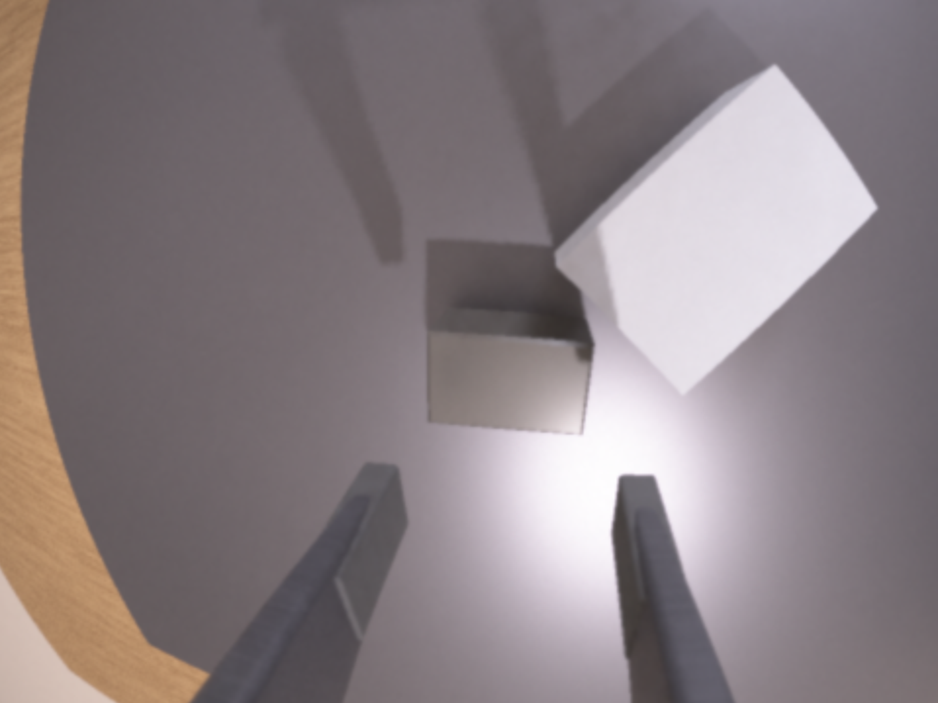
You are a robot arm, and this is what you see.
[request] To get the tool pointing straight at the block seen at <719, 228>, which way do I go and by how much? Roughly is fine. Tell me briefly.
[reply] 5 centimeters right and 6 centimeters up, roughly.
[request] How far are you from the block seen at <510, 371>? Measure from the fingertips. Roughly is fine. Tell me briefly.
[reply] That's about 4 centimeters.
[request] Relative to my gripper, is the spot at <200, 629> on the left or the right? Tell me briefly.
[reply] Left for the spot at <200, 629>.
[request] Figure out whether the spot at <635, 169> lies left or right of the hand. Tell me briefly.
[reply] Right, that's it.
